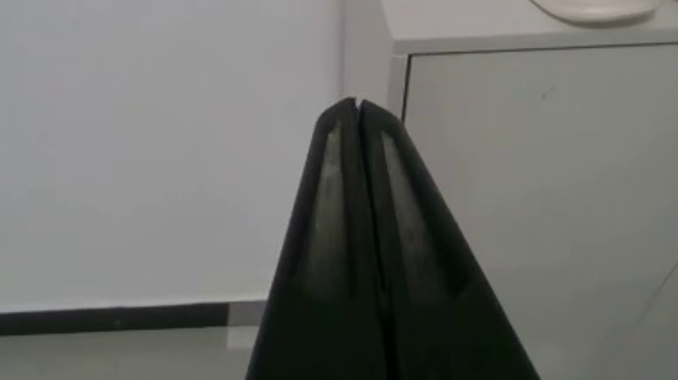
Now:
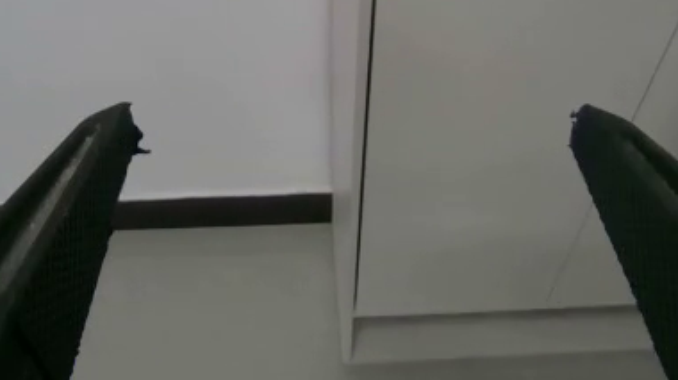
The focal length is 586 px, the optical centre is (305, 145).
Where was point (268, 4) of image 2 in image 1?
[278, 144]
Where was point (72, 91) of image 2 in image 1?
[83, 218]
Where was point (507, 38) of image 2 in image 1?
[520, 265]
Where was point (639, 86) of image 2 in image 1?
[649, 291]
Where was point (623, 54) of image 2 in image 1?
[634, 271]
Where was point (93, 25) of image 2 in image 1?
[104, 164]
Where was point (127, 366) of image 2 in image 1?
out of view
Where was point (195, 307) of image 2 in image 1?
out of view
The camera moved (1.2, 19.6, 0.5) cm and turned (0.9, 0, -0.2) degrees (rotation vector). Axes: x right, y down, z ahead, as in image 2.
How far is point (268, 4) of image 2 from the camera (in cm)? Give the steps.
In image 1: (278, 144)
Lens distortion: small
With the camera's turn undone = (278, 144) rotated by (-0.9, 0, 0.2) degrees = (278, 153)
Parallax in y = 153 − 4 = 149 px
Pixels from centre = 153 − 145 = 8 px
Depth = (focal length × move down − pixels from centre × move ahead) ÷ parallax = (586 × 19.6 − 8 × 0.5) ÷ 149 = (11485.6 − 4) ÷ 149 = 11481.6 ÷ 149 = 77.1 cm
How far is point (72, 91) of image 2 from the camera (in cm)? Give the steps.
In image 1: (83, 218)
Lens distortion: small
With the camera's turn undone = (83, 218) rotated by (-0.9, 0, 0.2) degrees = (82, 227)
Parallax in y = 227 − 91 = 136 px
Pixels from centre = 227 − 145 = 82 px
Depth = (focal length × move down − pixels from centre × move ahead) ÷ parallax = (586 × 19.6 − 82 × 0.5) ÷ 136 = (11485.6 − 41) ÷ 136 = 11444.6 ÷ 136 = 84.2 cm
